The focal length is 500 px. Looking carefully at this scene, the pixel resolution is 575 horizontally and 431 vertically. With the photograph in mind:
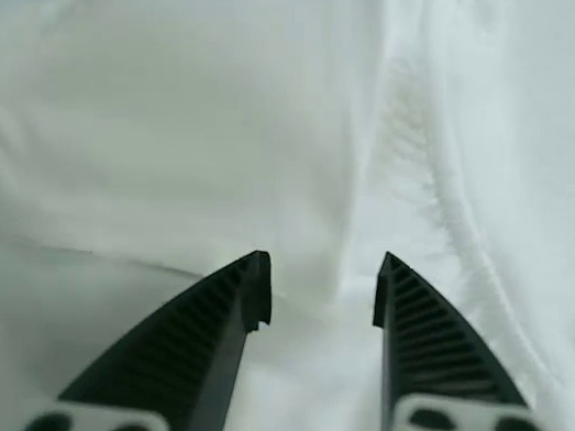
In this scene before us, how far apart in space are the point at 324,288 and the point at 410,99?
67 millimetres

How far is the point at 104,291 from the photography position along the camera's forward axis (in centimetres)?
17.3

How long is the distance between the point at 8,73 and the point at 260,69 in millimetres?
81

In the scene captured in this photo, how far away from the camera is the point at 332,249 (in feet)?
0.545

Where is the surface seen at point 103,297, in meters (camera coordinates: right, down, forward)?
(-0.063, 0.028, 0.173)

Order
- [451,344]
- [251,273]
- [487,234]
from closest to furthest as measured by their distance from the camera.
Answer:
[451,344]
[251,273]
[487,234]

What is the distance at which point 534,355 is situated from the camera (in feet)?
0.555

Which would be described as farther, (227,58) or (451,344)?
(227,58)

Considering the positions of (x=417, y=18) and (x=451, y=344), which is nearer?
(x=451, y=344)

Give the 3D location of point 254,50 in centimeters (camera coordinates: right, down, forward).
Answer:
(-1.0, -5.1, 15.2)

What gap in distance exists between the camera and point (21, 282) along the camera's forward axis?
17.1 centimetres

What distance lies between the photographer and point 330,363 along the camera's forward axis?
175 mm

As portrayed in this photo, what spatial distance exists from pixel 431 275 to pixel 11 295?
0.141 metres

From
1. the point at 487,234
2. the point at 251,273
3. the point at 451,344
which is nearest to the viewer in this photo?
the point at 451,344

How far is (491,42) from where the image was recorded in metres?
0.147

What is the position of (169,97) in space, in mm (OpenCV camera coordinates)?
(-38, -38, 157)

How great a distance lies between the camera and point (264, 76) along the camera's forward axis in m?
0.154

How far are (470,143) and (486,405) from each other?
93mm

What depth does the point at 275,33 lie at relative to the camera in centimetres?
15.1

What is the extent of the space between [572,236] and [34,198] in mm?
174

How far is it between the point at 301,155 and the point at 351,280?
0.045 metres

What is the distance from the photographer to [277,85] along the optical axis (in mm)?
154

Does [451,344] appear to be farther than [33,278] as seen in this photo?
No
